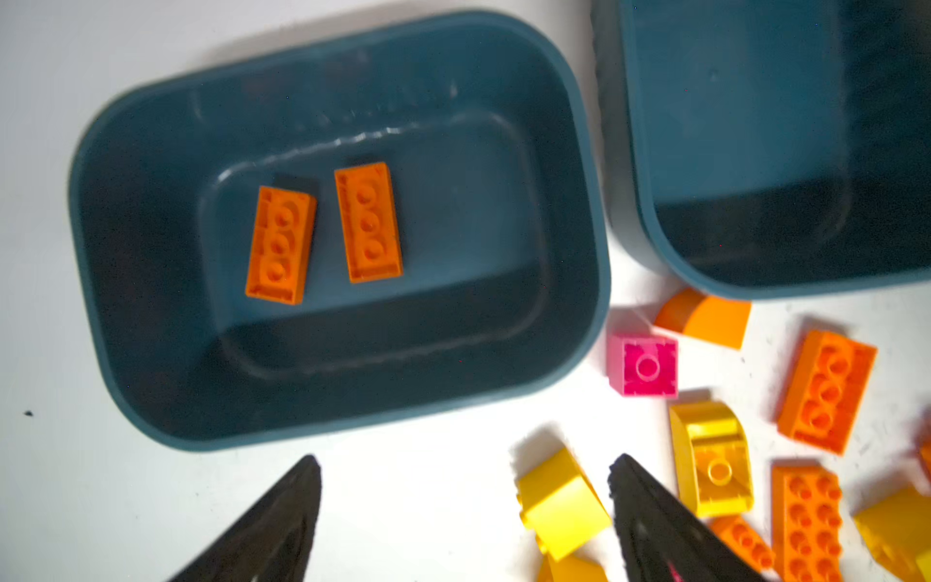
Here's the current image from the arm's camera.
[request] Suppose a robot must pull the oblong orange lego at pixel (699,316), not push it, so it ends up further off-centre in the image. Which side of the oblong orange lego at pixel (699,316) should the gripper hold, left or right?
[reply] right
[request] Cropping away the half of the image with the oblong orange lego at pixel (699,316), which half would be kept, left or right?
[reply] left
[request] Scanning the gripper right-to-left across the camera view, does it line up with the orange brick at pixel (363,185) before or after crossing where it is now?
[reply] after
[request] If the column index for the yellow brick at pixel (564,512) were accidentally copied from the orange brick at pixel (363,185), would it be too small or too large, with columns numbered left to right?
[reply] too small
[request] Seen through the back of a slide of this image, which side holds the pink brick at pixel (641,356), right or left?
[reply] left
